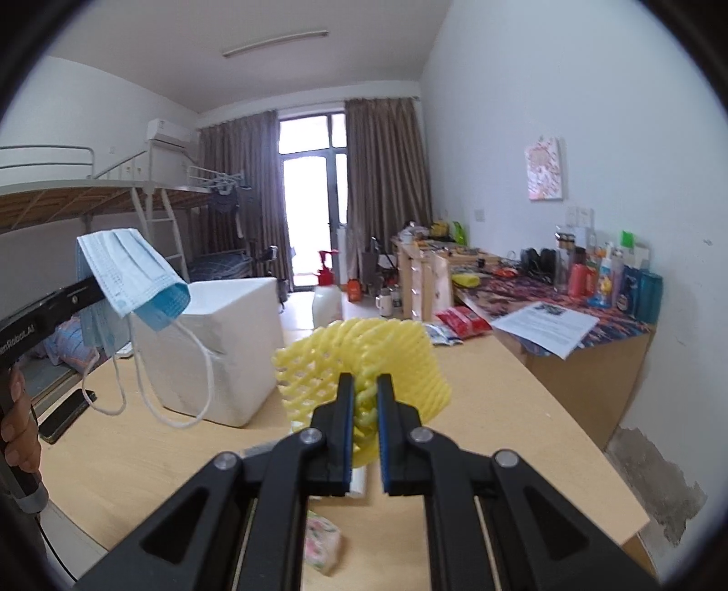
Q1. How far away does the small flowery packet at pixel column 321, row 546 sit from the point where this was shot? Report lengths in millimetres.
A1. 151

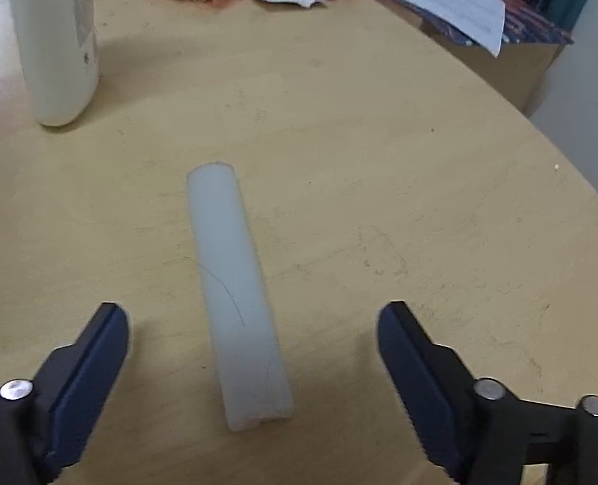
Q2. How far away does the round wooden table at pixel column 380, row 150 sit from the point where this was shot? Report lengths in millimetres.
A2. 223

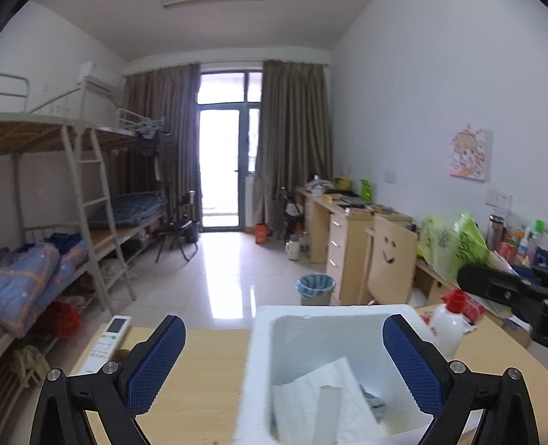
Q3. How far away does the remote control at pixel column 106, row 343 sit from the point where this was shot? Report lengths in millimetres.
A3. 318

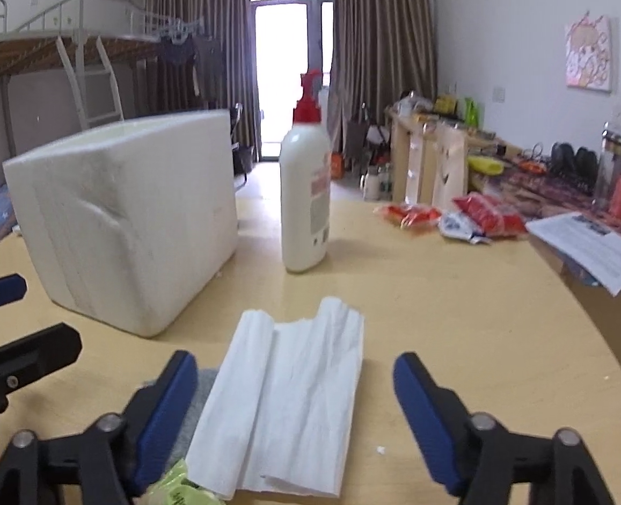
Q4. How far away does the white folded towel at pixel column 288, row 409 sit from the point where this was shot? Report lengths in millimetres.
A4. 158

